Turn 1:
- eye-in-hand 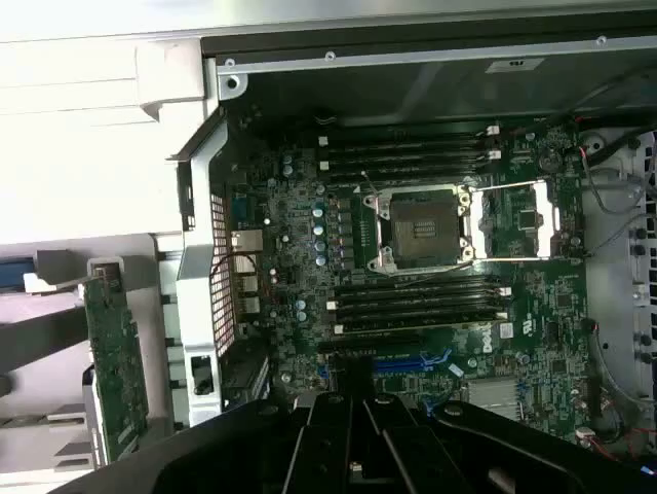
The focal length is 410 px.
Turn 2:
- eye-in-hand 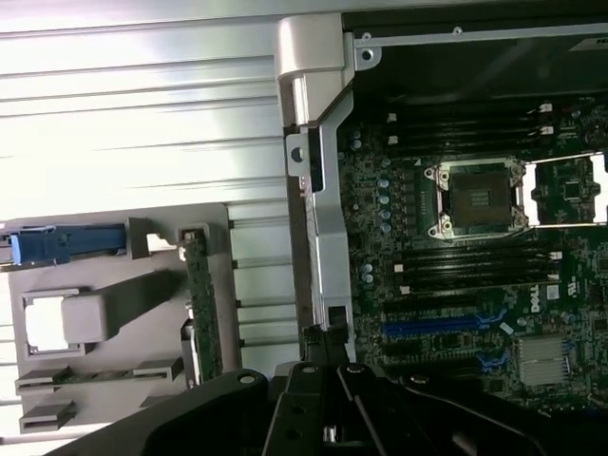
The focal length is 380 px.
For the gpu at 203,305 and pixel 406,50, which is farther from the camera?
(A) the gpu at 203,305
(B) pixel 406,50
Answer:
(A) the gpu at 203,305
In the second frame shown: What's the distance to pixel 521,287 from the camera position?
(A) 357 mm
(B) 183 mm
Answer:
(A) 357 mm
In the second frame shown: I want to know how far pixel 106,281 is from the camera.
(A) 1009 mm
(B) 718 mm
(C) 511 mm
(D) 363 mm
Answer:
(D) 363 mm
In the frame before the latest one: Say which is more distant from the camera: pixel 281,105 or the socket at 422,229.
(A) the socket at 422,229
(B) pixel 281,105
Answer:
(A) the socket at 422,229
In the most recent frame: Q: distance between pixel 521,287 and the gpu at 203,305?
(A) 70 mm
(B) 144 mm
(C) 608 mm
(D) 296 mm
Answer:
(D) 296 mm
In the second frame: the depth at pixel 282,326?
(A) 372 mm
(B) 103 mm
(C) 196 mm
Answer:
(A) 372 mm
